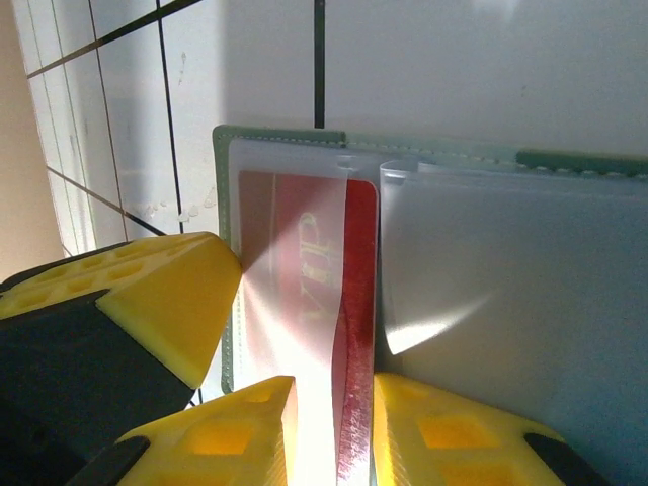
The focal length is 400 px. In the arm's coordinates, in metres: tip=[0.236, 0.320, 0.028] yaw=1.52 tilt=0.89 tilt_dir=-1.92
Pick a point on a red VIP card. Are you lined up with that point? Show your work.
Red VIP card: pixel (309, 228)
Where the gripper would land if lowered straight down: (355, 382)
Gap right in the picture ~ -0.017 m
Gap up in the picture ~ 0.036 m
Picture right, in the arm's axes = (cos(yaw), sin(yaw)) = (cos(1.52), sin(1.52)) = (0.051, 0.999)
Picture up, in the arm's axes = (-sin(yaw), cos(yaw)) = (-0.999, 0.051)
Move = gap right * picture right + gap up * picture up = -0.017 * (0.051, 0.999) + 0.036 * (-0.999, 0.051) = (-0.037, -0.015) m
Target = tip + move = (0.236, 0.320) + (-0.037, -0.015) = (0.199, 0.305) m
Distance to move = sqrt((-0.037)**2 + (-0.015)**2) = 0.040 m
Lined up (within 0.02 m)? 0.040 >= 0.02, so no
